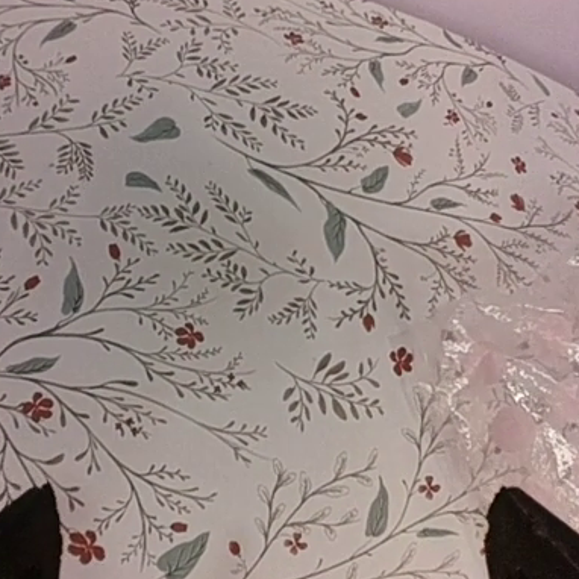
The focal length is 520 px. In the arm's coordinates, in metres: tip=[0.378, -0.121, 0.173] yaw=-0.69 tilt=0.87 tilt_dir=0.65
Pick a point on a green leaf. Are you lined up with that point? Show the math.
Green leaf: pixel (178, 563)
Going straight down, the gripper lands at: (186, 486)
Error right in the picture ≈ -0.004 m
Error up in the picture ≈ -0.041 m
Picture right, in the arm's axes = (cos(yaw), sin(yaw)) = (cos(-0.69), sin(-0.69)) = (0.771, -0.637)
Picture up, in the arm's axes = (-sin(yaw), cos(yaw)) = (0.637, 0.771)
Move = error right * picture right + error up * picture up = -0.004 * (0.771, -0.637) + (-0.041) * (0.637, 0.771) = (-0.029, -0.029) m
New position = tip + move = (0.378, -0.121) + (-0.029, -0.029) = (0.349, -0.150) m
Length of the move = sqrt((-0.029)^2 + (-0.029)^2) = 0.041 m
Lined up (within 0.02 m)? 0.041 >= 0.02, so no
